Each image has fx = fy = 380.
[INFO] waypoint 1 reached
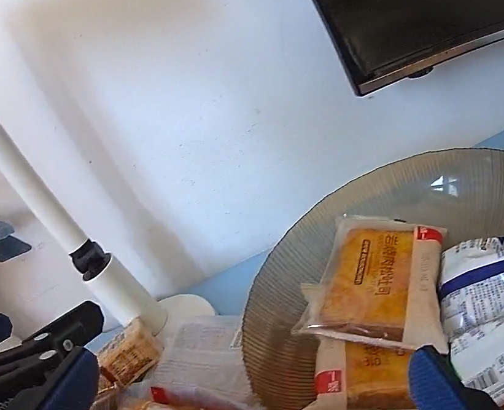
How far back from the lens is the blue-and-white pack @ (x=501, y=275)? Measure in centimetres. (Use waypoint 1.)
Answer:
around 20.6 centimetres
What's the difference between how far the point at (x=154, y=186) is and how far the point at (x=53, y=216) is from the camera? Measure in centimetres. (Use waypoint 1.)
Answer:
around 7.9 centimetres
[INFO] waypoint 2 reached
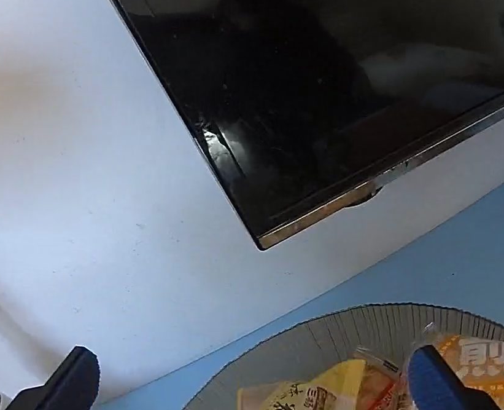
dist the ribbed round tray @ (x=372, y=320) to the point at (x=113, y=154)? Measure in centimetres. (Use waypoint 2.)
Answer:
around 21.0 centimetres
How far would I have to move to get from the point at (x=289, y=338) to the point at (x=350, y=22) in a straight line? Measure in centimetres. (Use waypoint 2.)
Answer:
around 19.0 centimetres
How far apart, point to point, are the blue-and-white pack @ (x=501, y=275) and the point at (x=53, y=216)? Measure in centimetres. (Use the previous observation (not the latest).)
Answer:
around 38.5 centimetres
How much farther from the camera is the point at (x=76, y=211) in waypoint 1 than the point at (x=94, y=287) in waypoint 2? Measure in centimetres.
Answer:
11.6 centimetres
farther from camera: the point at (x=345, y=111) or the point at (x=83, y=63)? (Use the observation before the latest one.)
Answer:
the point at (x=345, y=111)
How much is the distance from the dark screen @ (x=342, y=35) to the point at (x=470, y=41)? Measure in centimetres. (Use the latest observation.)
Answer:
around 7.5 centimetres
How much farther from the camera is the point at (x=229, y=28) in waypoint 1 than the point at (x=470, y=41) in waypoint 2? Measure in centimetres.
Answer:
19.0 centimetres
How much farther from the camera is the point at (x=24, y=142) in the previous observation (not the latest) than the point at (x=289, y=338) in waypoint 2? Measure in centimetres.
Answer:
13.6 centimetres
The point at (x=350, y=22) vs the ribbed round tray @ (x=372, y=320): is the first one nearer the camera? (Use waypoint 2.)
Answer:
yes
